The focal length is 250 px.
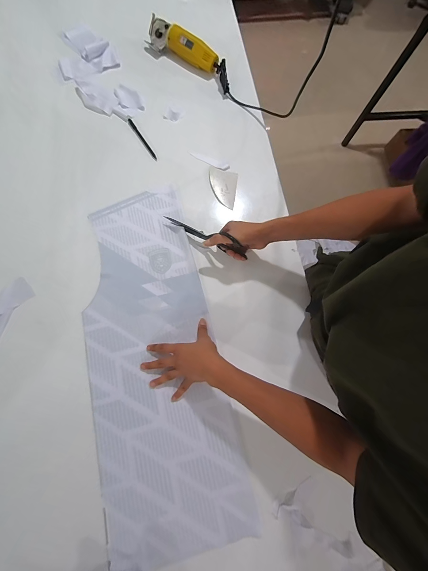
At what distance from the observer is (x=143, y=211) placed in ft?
2.071

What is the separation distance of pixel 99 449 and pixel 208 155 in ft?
2.429

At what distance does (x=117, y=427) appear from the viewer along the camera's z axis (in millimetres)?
503

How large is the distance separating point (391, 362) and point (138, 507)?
0.504m

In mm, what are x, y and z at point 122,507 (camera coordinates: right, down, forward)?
(-169, 407, 471)

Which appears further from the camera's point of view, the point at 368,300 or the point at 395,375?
the point at 368,300

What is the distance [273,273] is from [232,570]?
0.572m

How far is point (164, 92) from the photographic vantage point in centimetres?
73.1

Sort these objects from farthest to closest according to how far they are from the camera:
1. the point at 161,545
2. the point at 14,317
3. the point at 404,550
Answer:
the point at 14,317 → the point at 161,545 → the point at 404,550

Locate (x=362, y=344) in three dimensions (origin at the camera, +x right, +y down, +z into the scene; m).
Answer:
(0.181, 0.071, 0.307)

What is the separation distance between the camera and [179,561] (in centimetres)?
45.9

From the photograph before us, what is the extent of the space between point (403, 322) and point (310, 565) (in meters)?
0.514

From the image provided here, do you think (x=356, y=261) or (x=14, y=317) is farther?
(x=14, y=317)

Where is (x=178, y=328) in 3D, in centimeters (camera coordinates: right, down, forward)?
(-7.9, 9.5, 55.8)

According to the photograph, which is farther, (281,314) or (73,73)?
(73,73)

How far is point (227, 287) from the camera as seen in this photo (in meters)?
0.592

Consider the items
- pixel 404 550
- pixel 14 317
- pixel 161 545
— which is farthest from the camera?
pixel 14 317

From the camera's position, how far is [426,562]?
237mm

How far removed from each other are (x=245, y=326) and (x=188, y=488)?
1.069ft

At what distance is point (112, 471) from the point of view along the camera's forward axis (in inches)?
19.01

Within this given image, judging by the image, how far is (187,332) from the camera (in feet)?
1.821

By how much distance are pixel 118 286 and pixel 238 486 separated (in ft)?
1.571

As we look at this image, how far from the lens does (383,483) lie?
27.8 cm
